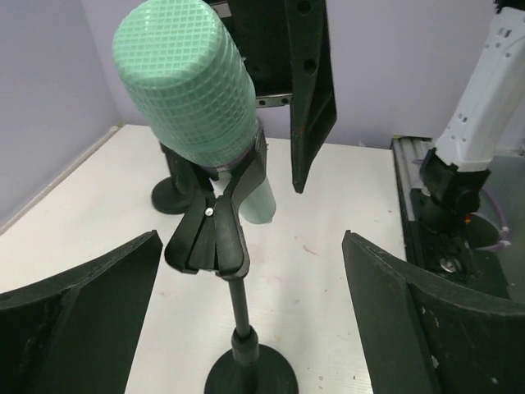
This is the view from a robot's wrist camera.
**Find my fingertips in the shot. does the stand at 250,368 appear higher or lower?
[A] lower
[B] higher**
A

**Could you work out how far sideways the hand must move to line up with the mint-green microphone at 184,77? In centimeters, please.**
Left by 1.8 cm

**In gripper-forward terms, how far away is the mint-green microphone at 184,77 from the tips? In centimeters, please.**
1.2 cm

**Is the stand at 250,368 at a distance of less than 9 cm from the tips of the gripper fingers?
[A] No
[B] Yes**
A

